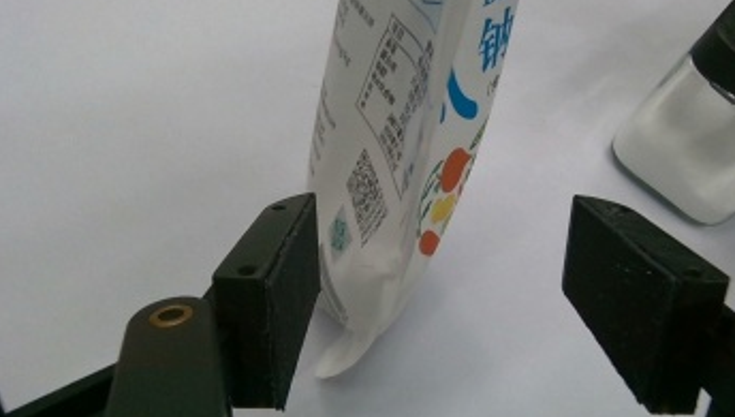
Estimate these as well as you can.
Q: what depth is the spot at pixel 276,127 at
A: Around 22.4 cm.
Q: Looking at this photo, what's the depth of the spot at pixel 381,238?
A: Its depth is about 11.0 cm.
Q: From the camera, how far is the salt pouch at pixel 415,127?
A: About 9.9 cm from the camera.
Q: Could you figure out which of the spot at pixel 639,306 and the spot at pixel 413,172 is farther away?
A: The spot at pixel 413,172 is further.
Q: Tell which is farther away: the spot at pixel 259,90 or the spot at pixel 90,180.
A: It's the spot at pixel 259,90.
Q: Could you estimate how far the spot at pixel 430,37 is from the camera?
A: 9.2 cm from the camera.
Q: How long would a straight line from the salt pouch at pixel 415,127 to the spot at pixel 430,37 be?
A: Roughly 1.8 cm in a straight line.
